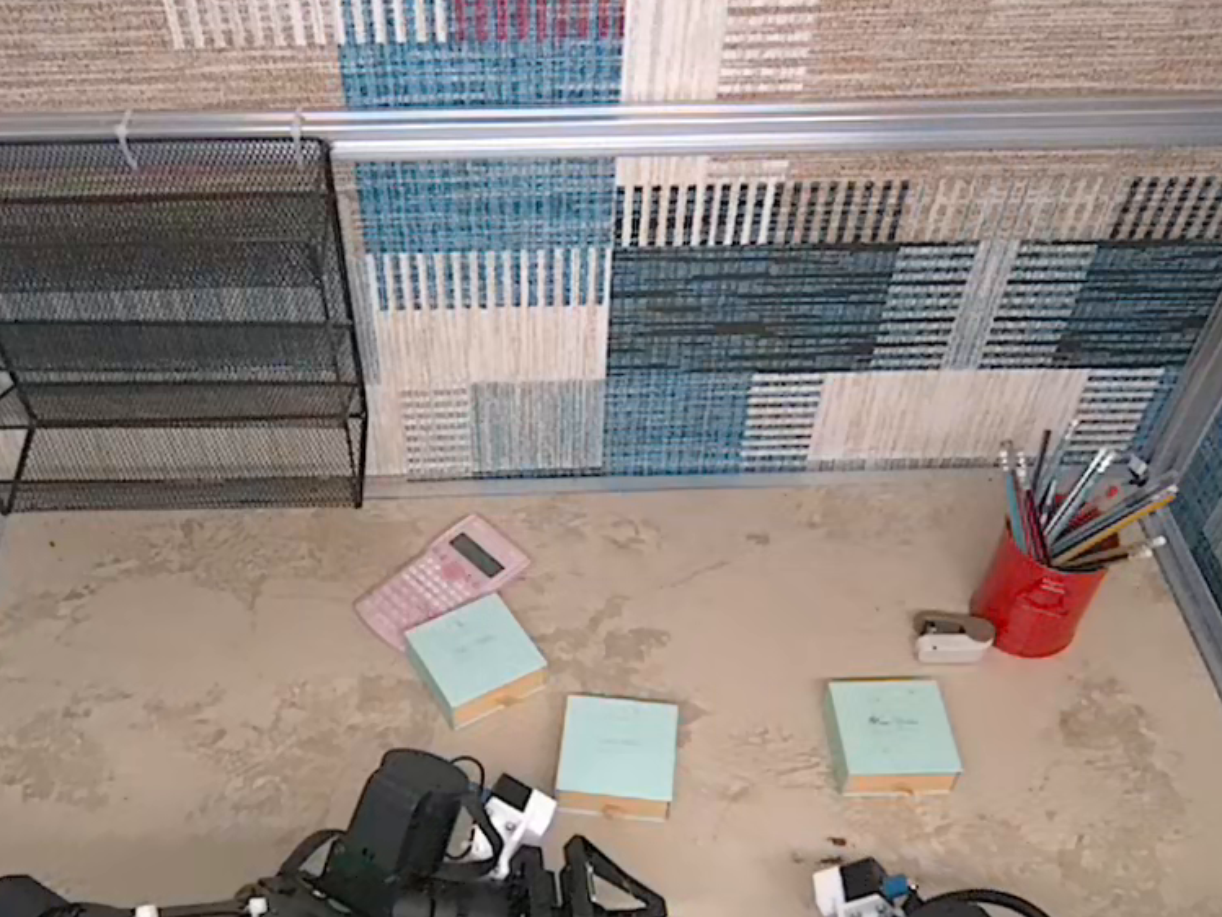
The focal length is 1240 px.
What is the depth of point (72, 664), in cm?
111.1
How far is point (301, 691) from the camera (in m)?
1.080
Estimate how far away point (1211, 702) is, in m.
1.068
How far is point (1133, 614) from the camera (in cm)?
112.9
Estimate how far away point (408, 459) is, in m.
1.245
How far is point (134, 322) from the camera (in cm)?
112.1
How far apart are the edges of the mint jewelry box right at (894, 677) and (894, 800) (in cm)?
10.2
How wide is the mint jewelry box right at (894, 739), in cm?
11.1
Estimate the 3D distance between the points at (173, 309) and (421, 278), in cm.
22.6
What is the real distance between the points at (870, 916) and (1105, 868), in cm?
25.2
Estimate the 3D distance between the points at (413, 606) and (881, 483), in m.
0.495
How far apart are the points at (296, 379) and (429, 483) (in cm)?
17.6
